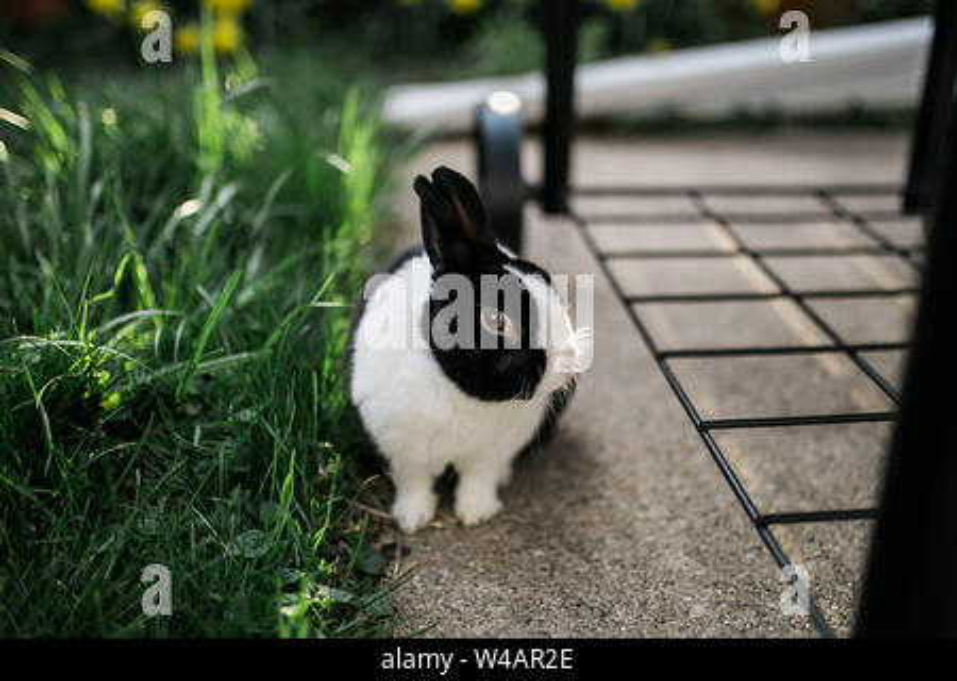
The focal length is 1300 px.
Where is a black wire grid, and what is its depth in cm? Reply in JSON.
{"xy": [779, 292], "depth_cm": 118.2}
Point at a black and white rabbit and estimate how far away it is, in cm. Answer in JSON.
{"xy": [456, 377], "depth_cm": 87.0}
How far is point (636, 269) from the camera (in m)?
1.426
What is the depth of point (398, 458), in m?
0.946
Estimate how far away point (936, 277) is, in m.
0.643
